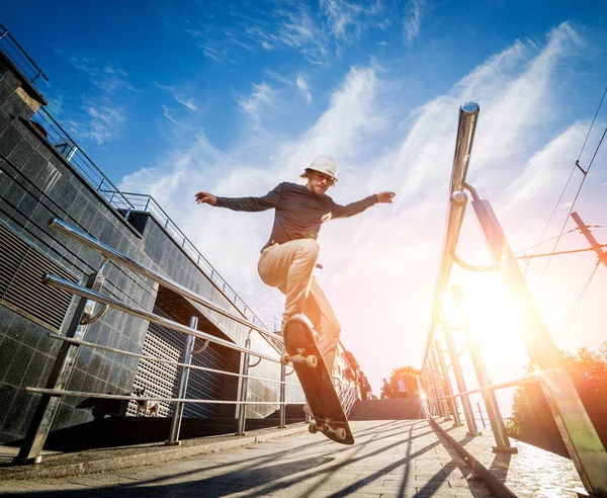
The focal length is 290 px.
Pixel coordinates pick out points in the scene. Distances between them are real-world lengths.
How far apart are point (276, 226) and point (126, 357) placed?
303 inches

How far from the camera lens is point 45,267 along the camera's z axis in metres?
6.49

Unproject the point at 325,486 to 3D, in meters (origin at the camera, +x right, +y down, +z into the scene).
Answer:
(0.12, 1.36, 1.67)

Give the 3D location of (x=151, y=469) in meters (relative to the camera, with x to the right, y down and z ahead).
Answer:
(-1.09, 1.58, 2.10)

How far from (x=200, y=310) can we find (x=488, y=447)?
10759 millimetres

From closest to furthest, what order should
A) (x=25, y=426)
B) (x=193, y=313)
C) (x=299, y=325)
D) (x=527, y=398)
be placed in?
(x=299, y=325), (x=25, y=426), (x=193, y=313), (x=527, y=398)

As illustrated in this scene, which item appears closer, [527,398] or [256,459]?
[256,459]

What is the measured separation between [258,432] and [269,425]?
1.58m

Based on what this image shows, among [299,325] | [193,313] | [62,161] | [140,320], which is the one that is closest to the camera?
[299,325]

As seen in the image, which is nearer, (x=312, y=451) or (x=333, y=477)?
(x=333, y=477)

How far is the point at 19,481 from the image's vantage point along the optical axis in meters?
1.54

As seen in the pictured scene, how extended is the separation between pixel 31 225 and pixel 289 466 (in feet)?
24.4

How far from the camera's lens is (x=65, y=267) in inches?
274

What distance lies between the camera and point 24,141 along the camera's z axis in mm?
6512

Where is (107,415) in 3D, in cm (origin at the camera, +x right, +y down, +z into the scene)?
(-490, 417, 730)

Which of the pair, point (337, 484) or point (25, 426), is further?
point (25, 426)

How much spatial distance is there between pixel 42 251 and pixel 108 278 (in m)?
1.63

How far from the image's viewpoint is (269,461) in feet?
8.09

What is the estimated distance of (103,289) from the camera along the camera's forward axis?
25.0 ft

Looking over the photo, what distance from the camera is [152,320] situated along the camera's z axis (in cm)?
218

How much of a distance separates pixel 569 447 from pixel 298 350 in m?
1.63

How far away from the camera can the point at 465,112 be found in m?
1.29

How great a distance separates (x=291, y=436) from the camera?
14.4 ft
